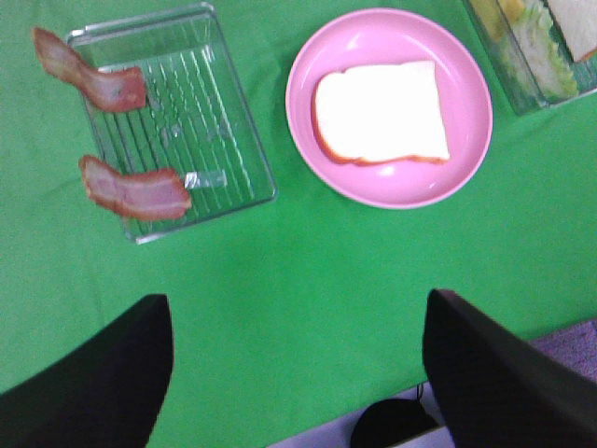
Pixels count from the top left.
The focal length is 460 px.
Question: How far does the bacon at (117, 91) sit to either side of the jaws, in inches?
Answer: Left by 6.5 inches.

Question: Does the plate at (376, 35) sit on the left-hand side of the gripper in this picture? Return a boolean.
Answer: False

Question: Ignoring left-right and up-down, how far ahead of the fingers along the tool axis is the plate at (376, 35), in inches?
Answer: 16.1 inches.

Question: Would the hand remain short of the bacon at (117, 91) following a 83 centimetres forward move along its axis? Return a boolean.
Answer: False

